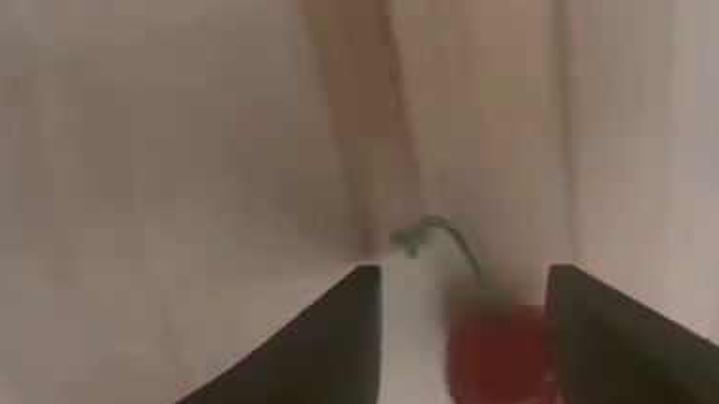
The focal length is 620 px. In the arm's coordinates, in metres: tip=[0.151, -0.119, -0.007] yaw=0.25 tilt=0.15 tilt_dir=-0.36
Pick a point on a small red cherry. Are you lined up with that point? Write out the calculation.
Small red cherry: pixel (502, 376)
Spot straight below the gripper: (463, 252)
Gap right in the picture ≈ 0.004 m
Gap up in the picture ≈ -0.016 m
Picture right, in the arm's axes = (cos(yaw), sin(yaw)) = (cos(0.25), sin(0.25)) = (0.969, 0.247)
Picture up, in the arm's axes = (-sin(yaw), cos(yaw)) = (-0.247, 0.969)
Move = gap right × picture right + gap up × picture up = 0.004 × (0.969, 0.247) + (-0.016) × (-0.247, 0.969) = (0.008, -0.015) m
Target = tip + move = (0.151, -0.119) + (0.008, -0.015) = (0.159, -0.134) m
Distance to move = √(0.008² + (-0.015)²) = 0.017 m
Lined up (within 0.02 m)? 0.017 < 0.02, so yes
